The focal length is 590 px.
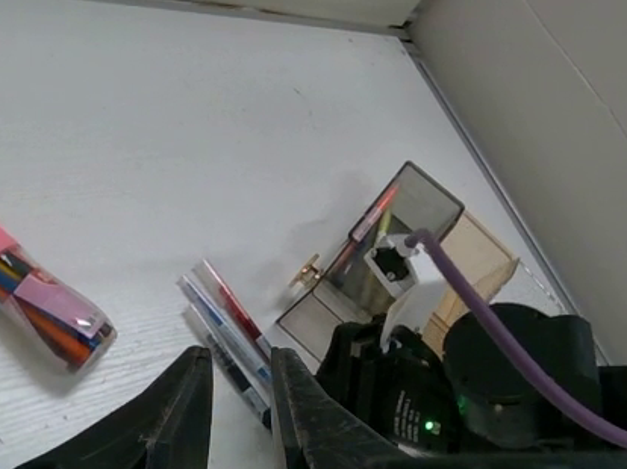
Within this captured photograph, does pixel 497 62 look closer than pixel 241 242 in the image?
No

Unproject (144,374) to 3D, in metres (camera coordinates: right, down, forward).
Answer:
(-0.127, 0.105, 0.429)

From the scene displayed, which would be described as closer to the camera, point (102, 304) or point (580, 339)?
point (580, 339)

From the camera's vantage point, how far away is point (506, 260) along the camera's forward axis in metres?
0.65

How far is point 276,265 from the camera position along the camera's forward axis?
55.9cm

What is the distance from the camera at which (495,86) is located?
0.90m

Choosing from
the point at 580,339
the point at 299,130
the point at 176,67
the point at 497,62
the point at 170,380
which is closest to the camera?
the point at 170,380

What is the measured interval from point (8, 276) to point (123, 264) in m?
0.11

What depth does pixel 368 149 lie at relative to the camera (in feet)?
2.42

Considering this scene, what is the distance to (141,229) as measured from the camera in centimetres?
50.0

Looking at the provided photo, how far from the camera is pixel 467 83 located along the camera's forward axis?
3.042 feet

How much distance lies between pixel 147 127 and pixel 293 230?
0.564 ft

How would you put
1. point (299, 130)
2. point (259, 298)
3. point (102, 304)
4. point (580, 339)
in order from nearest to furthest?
point (580, 339)
point (102, 304)
point (259, 298)
point (299, 130)

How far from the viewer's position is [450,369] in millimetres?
299

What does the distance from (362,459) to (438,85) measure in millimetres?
880

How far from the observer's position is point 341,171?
0.69 meters

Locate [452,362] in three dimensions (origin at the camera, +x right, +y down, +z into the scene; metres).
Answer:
(0.069, 0.065, 0.300)

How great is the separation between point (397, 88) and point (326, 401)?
31.19 inches

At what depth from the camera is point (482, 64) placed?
907 mm

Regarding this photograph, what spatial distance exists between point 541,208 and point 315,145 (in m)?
0.36

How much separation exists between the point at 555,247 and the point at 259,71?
0.47 meters

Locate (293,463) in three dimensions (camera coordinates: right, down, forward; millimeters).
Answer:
(-3, 30, 75)

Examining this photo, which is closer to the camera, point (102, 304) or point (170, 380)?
point (170, 380)
